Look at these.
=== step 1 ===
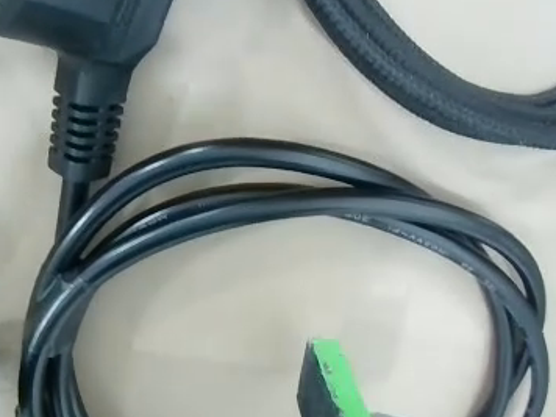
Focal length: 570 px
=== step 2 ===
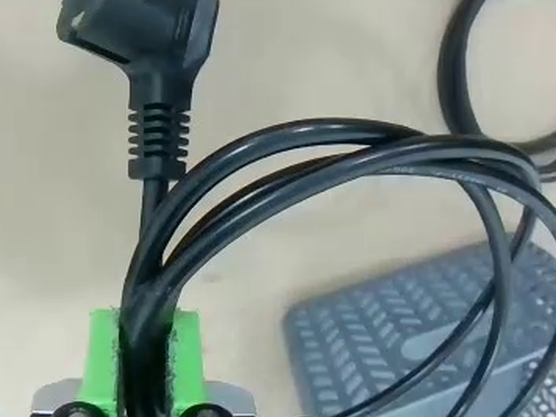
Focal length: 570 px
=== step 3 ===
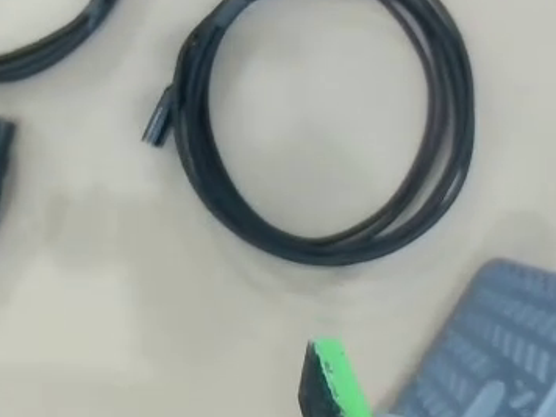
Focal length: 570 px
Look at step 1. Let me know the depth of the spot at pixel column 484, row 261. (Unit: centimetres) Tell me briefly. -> Approximately 15.3cm.
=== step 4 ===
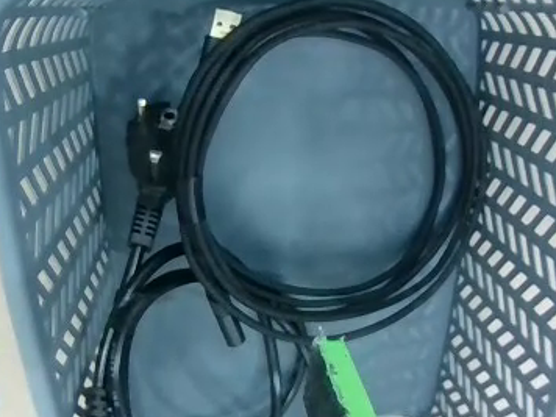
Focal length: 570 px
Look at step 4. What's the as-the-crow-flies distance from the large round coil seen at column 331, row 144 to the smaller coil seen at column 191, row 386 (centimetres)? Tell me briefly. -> Straight line: 17.3cm.
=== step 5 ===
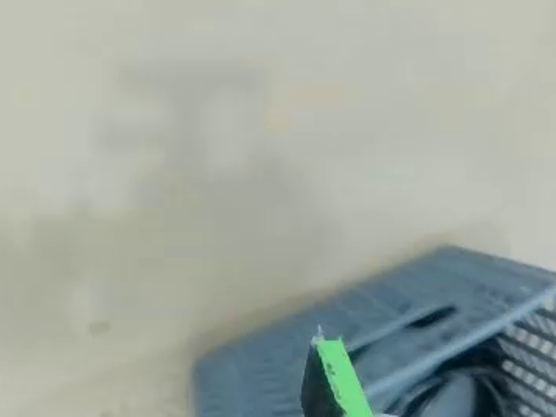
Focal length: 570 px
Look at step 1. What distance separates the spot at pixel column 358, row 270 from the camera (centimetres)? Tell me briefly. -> 15.7cm or so.
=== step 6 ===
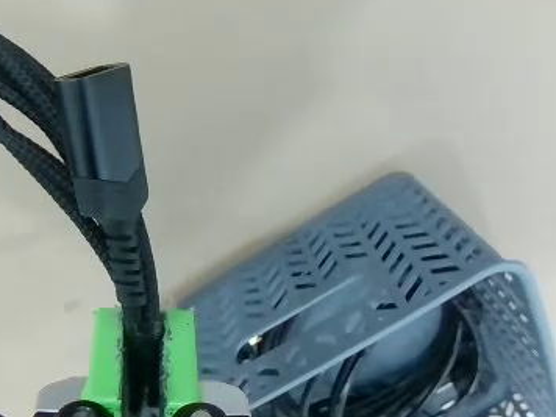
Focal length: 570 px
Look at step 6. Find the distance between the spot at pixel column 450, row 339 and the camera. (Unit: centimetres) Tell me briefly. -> Approximately 41.6cm.
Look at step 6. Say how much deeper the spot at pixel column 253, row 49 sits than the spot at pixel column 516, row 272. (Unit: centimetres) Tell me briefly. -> Roughly 5.3cm farther from the camera.
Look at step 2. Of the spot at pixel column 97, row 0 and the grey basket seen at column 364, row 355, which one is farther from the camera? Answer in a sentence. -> That would be the grey basket seen at column 364, row 355.
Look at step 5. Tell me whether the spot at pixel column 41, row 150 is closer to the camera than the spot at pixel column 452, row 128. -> Yes.
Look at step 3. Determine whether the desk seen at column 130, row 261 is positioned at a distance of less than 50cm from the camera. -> Yes.
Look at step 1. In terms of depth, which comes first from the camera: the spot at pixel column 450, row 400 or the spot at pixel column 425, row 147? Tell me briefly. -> That's the spot at pixel column 425, row 147.
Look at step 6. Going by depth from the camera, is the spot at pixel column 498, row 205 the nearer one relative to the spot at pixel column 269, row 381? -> No.
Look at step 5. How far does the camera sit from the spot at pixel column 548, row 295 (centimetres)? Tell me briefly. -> About 24.4cm from the camera.
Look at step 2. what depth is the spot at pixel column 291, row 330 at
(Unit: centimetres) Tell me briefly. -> The spot at pixel column 291, row 330 sits about 38.8cm away.
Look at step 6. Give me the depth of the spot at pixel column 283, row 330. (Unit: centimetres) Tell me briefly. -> 29.7cm from the camera.
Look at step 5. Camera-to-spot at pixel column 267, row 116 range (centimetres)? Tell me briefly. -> Somewhere near 32.9cm.
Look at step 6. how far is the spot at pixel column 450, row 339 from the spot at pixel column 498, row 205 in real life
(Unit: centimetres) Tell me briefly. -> That's roughly 10.8cm.
